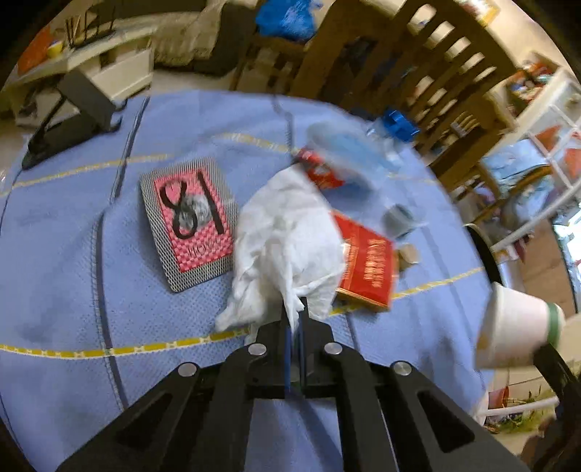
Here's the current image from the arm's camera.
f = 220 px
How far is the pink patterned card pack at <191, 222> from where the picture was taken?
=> It's about 12.1 centimetres away.
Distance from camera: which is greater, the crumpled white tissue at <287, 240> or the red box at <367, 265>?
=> It would be the red box.
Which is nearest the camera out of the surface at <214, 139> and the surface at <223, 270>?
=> The surface at <223, 270> is in front.
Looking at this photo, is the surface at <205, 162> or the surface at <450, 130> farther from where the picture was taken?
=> The surface at <450, 130> is further.
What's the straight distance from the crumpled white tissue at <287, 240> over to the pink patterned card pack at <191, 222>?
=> ~5.8 centimetres
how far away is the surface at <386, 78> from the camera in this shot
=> The depth is 51.2 centimetres.
